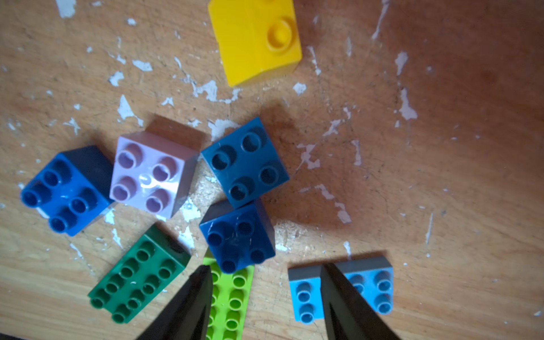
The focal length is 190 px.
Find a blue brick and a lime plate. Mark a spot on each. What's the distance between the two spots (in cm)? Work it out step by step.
Blue brick: at (237, 235), depth ≈ 9.9 cm
Lime plate: at (232, 294), depth ≈ 12.1 cm
Difference in the image plane ≈ 4.3 cm
Depth difference = 12.1 - 9.9 = 2.2 cm
Straight-line distance = √(difference in the image plane² + depth difference²) = √(4.3² + 2.2²) = 4.8 cm
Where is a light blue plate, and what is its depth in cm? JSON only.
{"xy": [303, 297], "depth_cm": 12.0}
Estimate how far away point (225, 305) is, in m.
0.12
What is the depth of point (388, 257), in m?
0.12
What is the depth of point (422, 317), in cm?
13.8
